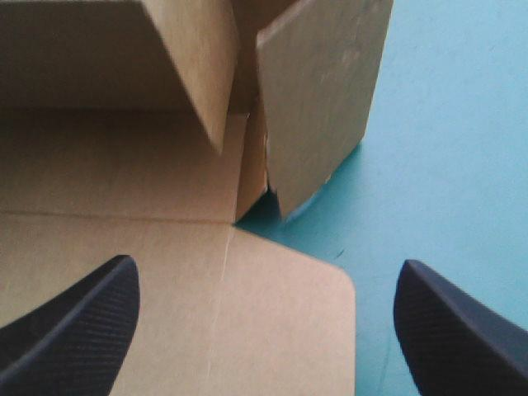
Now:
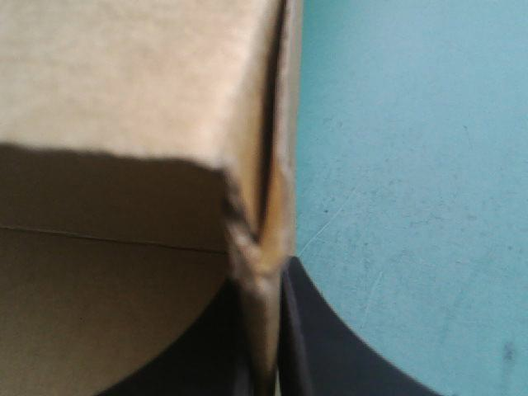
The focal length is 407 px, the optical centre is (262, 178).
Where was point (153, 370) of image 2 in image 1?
on the gripper
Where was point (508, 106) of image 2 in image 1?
out of view
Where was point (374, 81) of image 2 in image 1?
out of view
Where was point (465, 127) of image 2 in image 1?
out of view
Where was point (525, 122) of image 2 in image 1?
out of view
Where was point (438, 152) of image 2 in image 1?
out of view
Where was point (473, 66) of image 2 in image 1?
out of view
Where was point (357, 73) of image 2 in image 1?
out of view
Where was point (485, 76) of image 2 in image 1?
out of view
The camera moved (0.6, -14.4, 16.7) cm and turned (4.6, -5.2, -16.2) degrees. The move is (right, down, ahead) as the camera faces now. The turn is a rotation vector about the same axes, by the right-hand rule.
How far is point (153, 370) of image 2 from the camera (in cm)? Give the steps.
In image 1: it moves with the camera, so can't triangulate
Depth by eye ≈ 6.6 cm
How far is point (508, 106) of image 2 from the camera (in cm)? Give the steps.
In image 1: out of view, so can't triangulate
Depth by eye ≈ 29.1 cm
